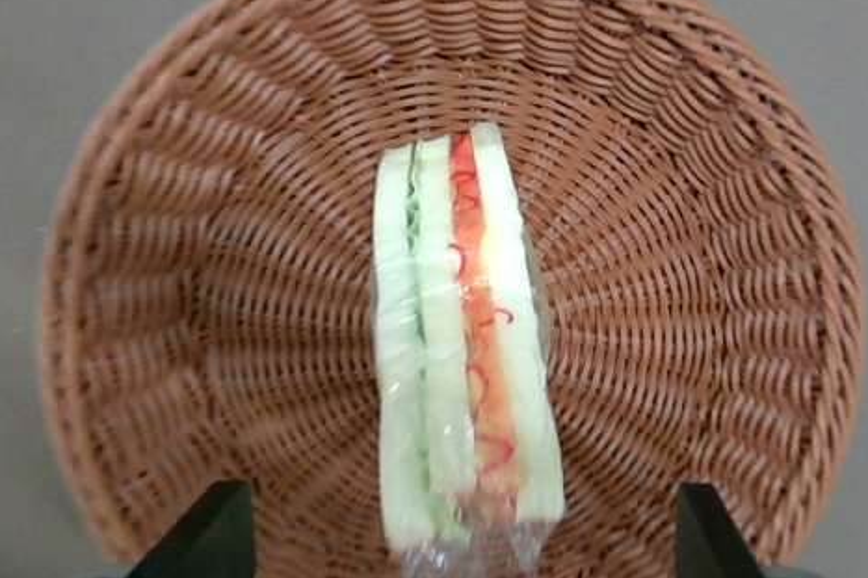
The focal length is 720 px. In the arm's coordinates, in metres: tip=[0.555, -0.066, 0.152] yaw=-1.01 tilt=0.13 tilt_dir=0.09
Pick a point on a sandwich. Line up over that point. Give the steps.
Sandwich: pixel (465, 348)
Spot straight below the gripper: (471, 448)
Error right in the picture: about -0.002 m
Error up in the picture: about 0.026 m
Picture right, in the arm's axes = (cos(yaw), sin(yaw)) = (cos(-1.01), sin(-1.01)) = (0.532, -0.847)
Picture up, in the arm's axes = (-sin(yaw), cos(yaw)) = (0.847, 0.532)
Move = error right * picture right + error up * picture up = -0.002 * (0.532, -0.847) + 0.026 * (0.847, 0.532) = (0.021, 0.016) m
New position = tip + move = (0.555, -0.066) + (0.021, 0.016) = (0.576, -0.050) m
Length of the move = sqrt(0.021^2 + 0.016^2) = 0.026 m
Lined up before moving (within 0.02 m)? 0.026 >= 0.02, so no
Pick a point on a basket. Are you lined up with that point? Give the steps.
Basket: pixel (705, 181)
Spot straight below the gripper: (471, 448)
Error right in the picture: about 0.094 m
Error up in the picture: about 0.079 m
Picture right, in the arm's axes = (cos(yaw), sin(yaw)) = (cos(-1.01), sin(-1.01)) = (0.532, -0.847)
Picture up, in the arm's axes = (-sin(yaw), cos(yaw)) = (0.847, 0.532)
Move = error right * picture right + error up * picture up = 0.094 * (0.532, -0.847) + 0.079 * (0.847, 0.532) = (0.117, -0.038) m
New position = tip + move = (0.555, -0.066) + (0.117, -0.038) = (0.672, -0.104) m
Length of the move = sqrt(0.117^2 + (-0.038)^2) = 0.123 m
Lined up (within 0.02 m)? 0.123 >= 0.02, so no
